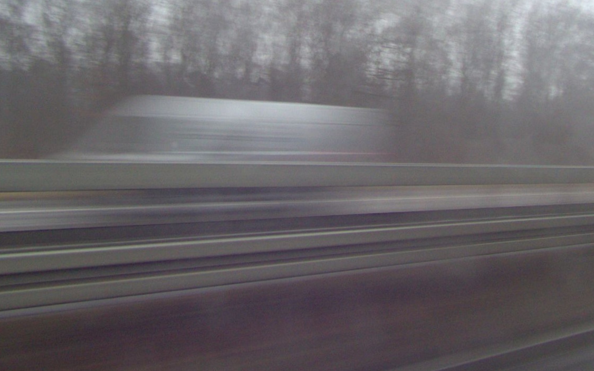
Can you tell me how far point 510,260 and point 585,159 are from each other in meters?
1.43

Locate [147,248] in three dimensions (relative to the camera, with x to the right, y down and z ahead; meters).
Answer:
(-0.97, 0.39, 3.42)

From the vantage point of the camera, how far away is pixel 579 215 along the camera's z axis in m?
5.79

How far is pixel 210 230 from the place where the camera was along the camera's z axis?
4095 millimetres

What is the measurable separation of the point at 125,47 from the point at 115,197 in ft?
129

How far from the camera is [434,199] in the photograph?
17.2ft

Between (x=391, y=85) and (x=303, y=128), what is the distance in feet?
91.6

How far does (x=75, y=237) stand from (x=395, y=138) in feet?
34.9

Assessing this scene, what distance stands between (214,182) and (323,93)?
39706mm

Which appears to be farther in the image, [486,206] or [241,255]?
[486,206]

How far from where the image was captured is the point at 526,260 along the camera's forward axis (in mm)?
5967

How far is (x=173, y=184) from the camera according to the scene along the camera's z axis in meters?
3.65

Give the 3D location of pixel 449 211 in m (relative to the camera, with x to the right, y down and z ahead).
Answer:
(1.55, 0.25, 5.29)

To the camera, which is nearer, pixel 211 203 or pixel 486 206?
pixel 211 203

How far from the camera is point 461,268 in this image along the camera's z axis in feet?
18.5

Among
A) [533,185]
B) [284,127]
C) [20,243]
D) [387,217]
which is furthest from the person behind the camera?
[284,127]

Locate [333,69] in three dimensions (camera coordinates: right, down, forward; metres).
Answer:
(3.11, -9.45, 43.56)

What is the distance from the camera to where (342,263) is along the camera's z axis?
4.14 meters

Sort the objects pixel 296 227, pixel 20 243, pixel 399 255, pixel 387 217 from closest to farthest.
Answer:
pixel 20 243 → pixel 399 255 → pixel 296 227 → pixel 387 217

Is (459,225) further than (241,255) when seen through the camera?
Yes

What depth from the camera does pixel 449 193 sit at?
5194 millimetres

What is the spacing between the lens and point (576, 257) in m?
6.16

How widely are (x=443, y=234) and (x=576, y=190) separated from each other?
2272mm
